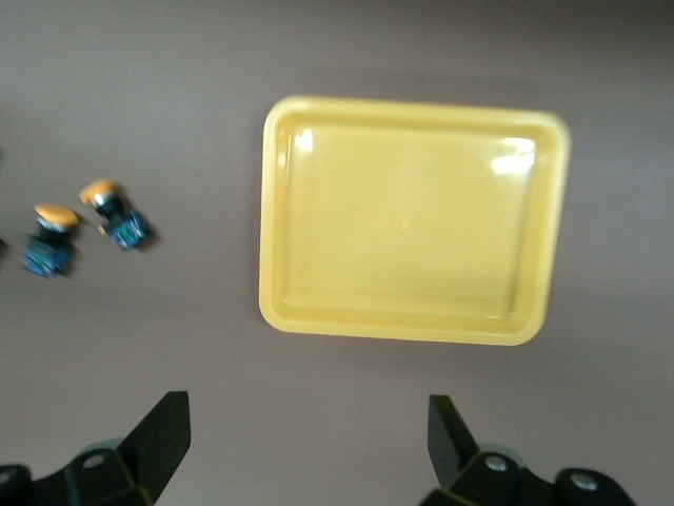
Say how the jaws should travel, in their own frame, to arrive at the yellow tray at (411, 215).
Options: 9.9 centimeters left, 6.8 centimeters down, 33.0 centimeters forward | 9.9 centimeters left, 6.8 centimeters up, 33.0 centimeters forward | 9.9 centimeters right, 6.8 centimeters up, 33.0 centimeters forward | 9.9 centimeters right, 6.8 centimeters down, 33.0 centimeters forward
9.9 centimeters right, 6.8 centimeters up, 33.0 centimeters forward
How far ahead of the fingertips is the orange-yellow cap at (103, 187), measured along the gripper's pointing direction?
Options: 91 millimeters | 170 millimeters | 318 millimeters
318 millimeters
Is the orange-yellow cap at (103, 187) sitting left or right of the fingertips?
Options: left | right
left
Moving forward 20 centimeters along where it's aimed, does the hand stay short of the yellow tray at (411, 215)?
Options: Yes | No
Yes
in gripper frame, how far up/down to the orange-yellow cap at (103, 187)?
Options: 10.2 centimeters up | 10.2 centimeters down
10.2 centimeters up
